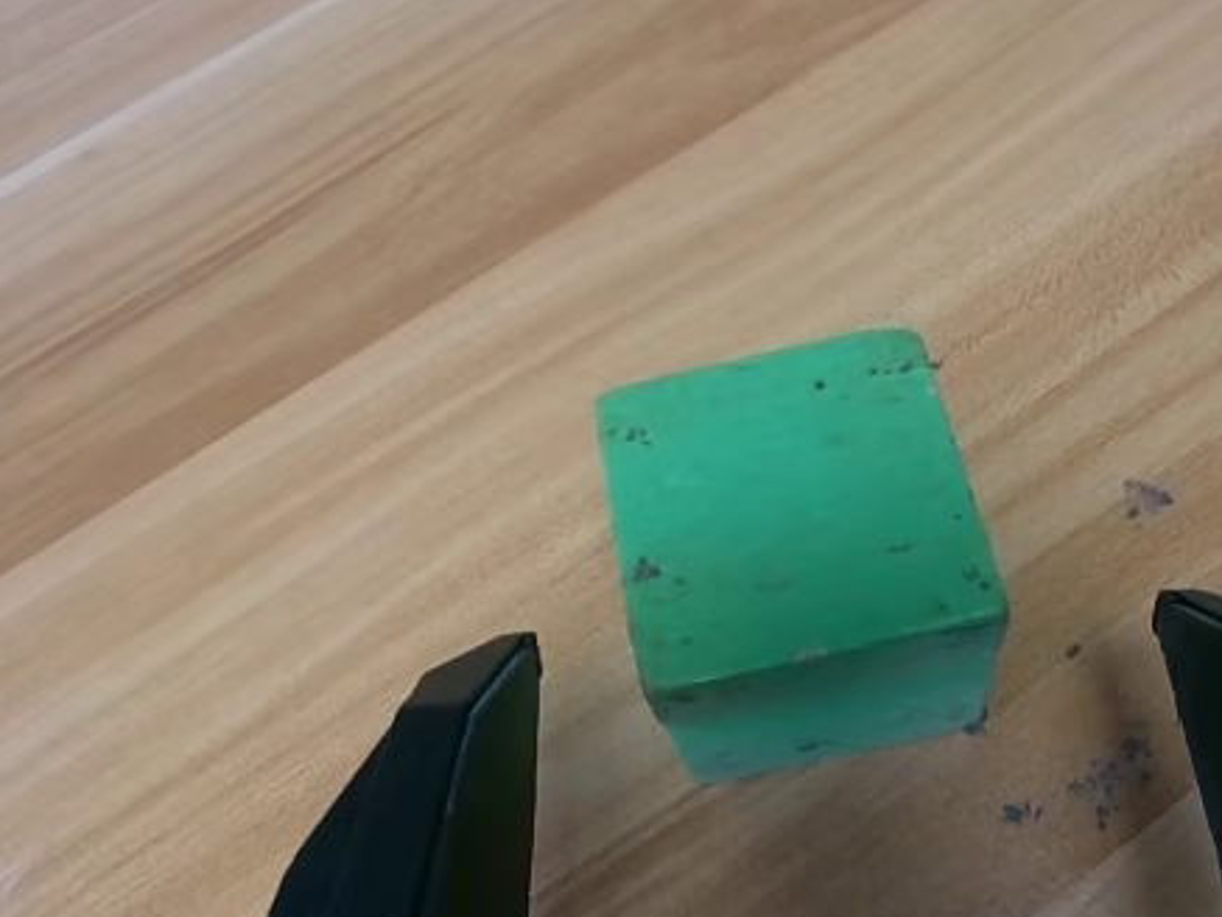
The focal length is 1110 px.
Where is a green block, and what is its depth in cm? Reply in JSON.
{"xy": [801, 580], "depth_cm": 11.9}
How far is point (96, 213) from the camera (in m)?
0.209
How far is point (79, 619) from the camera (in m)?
0.174
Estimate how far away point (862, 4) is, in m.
0.204
